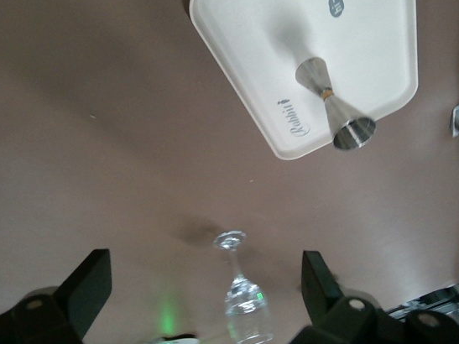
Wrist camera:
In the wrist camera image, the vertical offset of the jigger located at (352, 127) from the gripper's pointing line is 0.068 meters up.
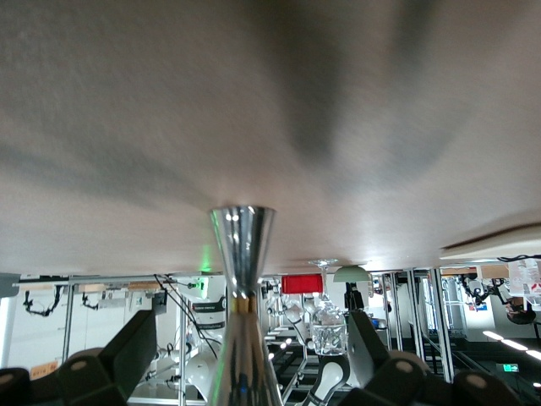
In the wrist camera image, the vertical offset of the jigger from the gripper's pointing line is 0.023 meters down.
